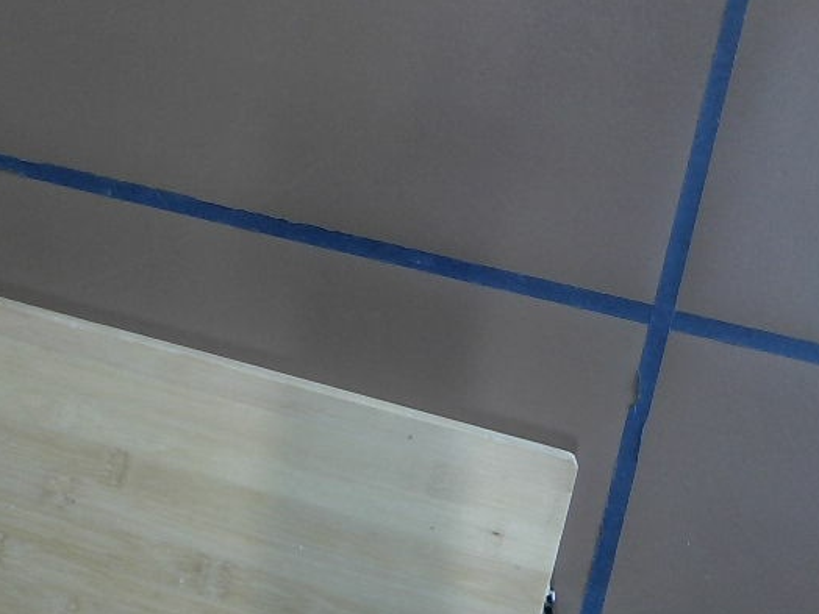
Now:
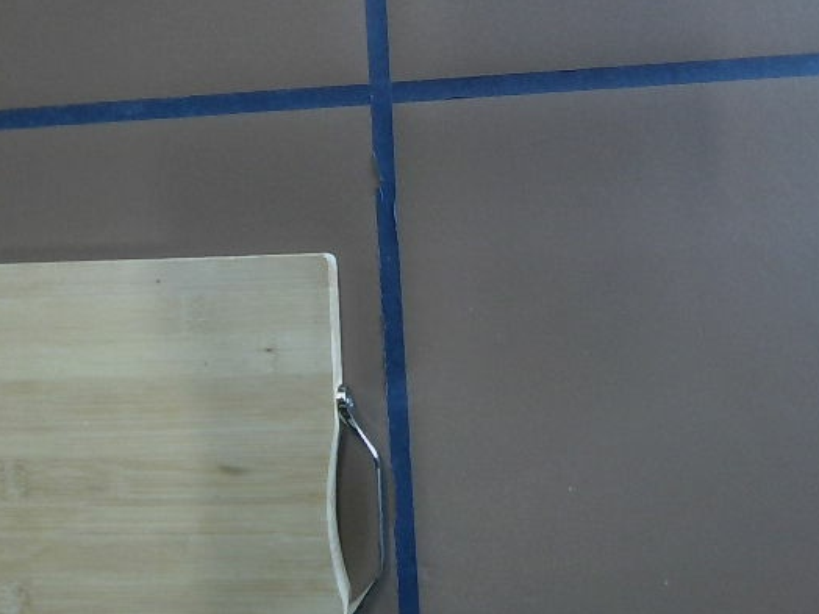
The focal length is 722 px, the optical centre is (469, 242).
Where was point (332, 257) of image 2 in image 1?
[575, 459]
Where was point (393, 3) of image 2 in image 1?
[698, 238]
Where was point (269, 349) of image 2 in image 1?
[496, 533]
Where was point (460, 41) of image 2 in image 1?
[751, 292]
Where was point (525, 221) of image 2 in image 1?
[765, 478]
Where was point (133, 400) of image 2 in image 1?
[353, 541]
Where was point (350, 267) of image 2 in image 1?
[585, 470]
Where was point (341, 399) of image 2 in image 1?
[549, 596]
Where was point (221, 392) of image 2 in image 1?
[438, 559]
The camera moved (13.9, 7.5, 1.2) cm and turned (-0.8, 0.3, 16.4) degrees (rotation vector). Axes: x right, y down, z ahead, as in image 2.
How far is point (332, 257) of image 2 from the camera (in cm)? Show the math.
Match in image 1: (575, 459)
Lens distortion: small
With the camera's turn undone = (575, 459) rotated by (0.8, -0.3, -16.4) degrees = (626, 410)
Disparity in x = 626 - 332 = 294 px
Pixels from centre = 626 - 469 = 157 px
Depth = (focal length × move right - pixels from centre × move ahead) / disparity = (722 × 13.9 - 157 × 1.2) / 294 = (10035.8 - 188.4) / 294 = 9847.4 / 294 = 33.5 cm
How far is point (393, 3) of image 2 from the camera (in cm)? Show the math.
Match in image 1: (698, 238)
Lens distortion: small
With the camera's turn undone = (698, 238) rotated by (0.8, -0.3, -16.4) degrees = (682, 164)
Disparity in x = 682 - 393 = 289 px
Pixels from centre = 682 - 469 = 213 px
Depth = (focal length × move right - pixels from centre × move ahead) / disparity = (722 × 13.9 - 213 × 1.2) / 289 = (10035.8 - 255.6) / 289 = 9780.2 / 289 = 33.8 cm
